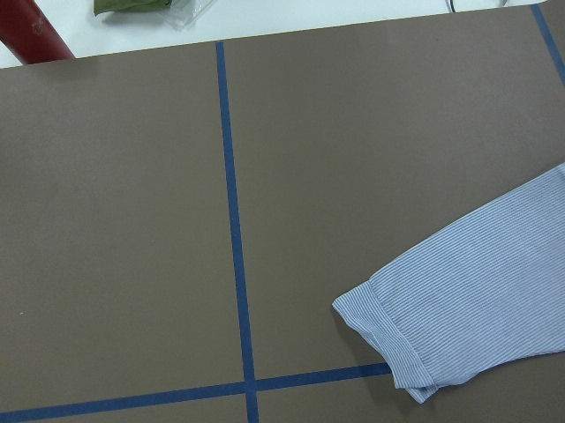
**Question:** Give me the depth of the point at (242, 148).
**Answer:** About 45.9 cm

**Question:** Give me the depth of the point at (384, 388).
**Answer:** About 37.5 cm

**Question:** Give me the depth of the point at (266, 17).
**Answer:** About 60.9 cm

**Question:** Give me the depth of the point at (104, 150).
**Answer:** About 46.3 cm

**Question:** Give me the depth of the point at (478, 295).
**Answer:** About 39.7 cm

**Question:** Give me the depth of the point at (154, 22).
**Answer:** About 61.2 cm

